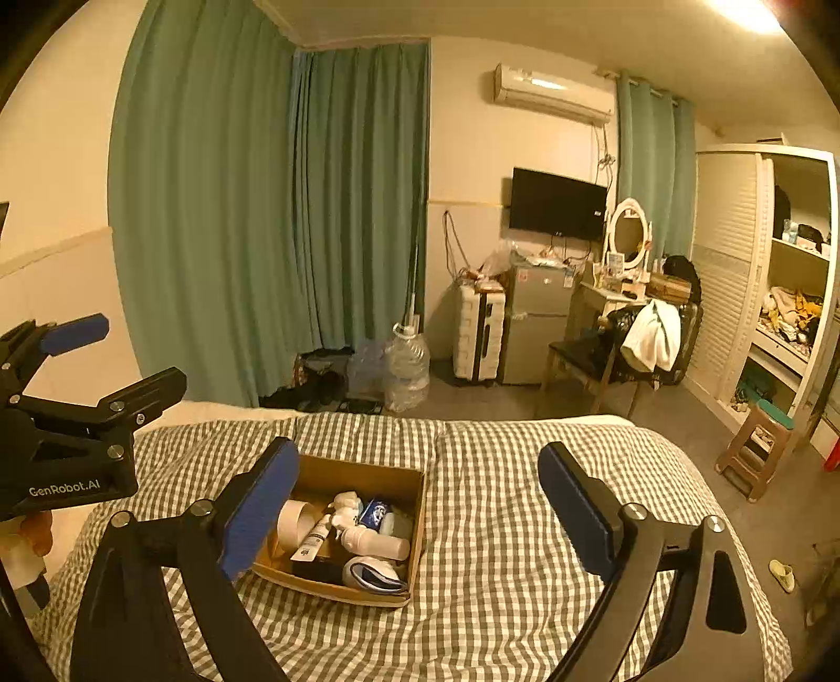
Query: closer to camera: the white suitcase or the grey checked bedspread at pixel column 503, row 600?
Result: the grey checked bedspread
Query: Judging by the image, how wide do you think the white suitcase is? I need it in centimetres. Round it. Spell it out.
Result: twenty-nine centimetres
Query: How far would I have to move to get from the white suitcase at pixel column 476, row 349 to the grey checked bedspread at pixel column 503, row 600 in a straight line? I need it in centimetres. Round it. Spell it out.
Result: one hundred seventy-two centimetres
